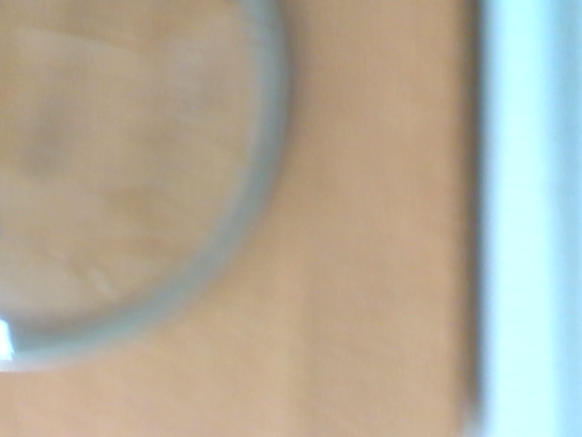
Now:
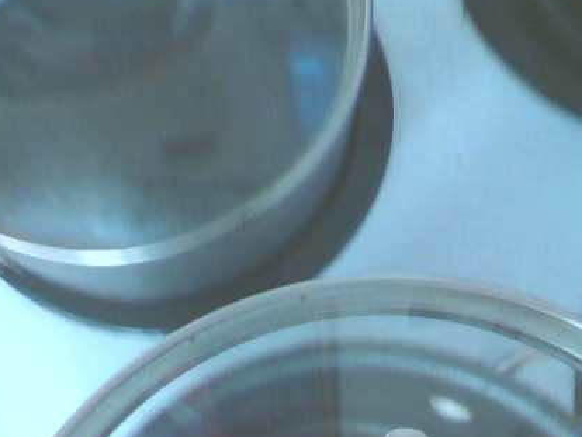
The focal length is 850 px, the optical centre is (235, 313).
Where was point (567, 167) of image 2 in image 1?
out of view
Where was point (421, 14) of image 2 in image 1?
out of view
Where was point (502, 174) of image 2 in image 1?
out of view
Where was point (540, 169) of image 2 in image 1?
out of view
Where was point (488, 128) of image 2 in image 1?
out of view
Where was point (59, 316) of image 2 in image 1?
out of view
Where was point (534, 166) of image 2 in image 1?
out of view
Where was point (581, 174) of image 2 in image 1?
out of view
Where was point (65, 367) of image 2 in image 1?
out of view
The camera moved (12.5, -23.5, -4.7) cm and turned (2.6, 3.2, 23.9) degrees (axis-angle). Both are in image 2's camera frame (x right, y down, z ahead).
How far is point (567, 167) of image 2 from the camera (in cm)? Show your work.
In image 1: out of view, so can't triangulate
Depth ~ 33.9 cm
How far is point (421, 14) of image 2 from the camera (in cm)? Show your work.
In image 1: out of view, so can't triangulate
Depth ~ 34.5 cm
